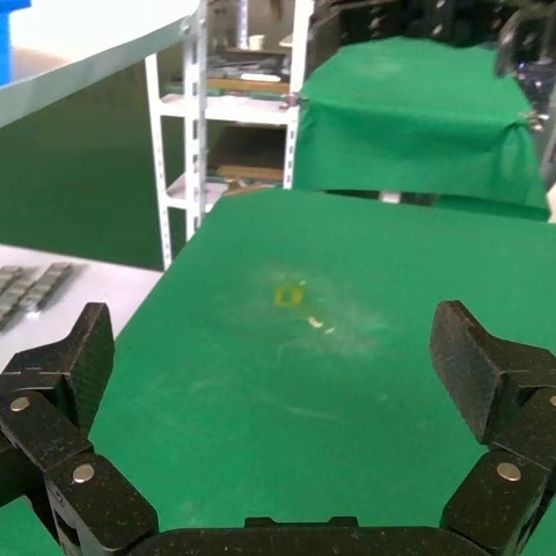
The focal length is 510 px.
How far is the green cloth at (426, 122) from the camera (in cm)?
150.3
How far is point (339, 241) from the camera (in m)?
0.777
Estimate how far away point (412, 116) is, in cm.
152.8
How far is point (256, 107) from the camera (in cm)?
192.0
